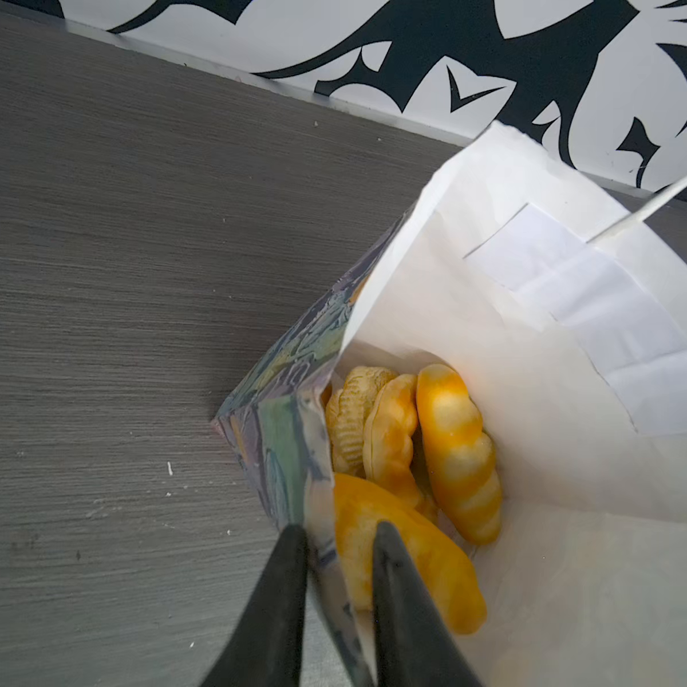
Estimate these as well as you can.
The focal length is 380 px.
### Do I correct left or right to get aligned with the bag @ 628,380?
Right.

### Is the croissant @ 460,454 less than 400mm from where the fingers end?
Yes.

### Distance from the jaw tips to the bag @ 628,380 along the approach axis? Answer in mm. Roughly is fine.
82mm.

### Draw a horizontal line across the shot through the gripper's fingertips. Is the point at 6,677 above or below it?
Below.

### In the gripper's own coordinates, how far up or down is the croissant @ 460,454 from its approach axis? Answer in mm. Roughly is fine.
85mm down.

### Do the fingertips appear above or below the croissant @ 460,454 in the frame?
Below.

